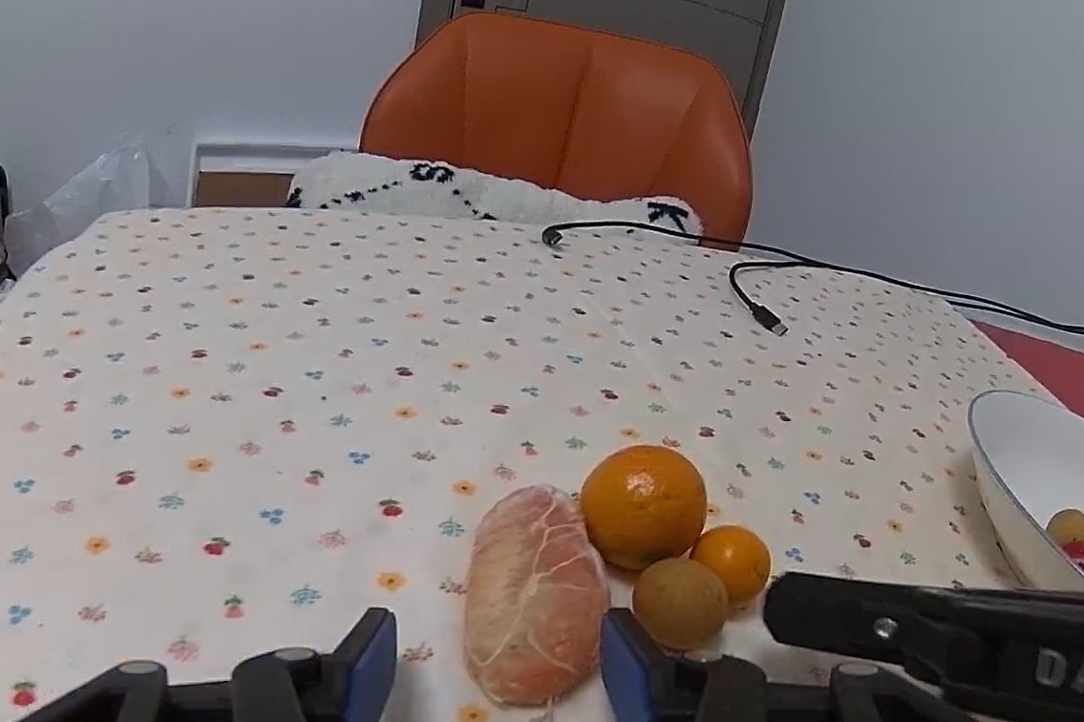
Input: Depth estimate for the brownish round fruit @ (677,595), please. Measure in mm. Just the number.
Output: 174
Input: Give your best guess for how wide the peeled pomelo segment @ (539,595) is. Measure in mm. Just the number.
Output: 35
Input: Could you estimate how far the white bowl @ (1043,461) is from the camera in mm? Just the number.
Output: 302
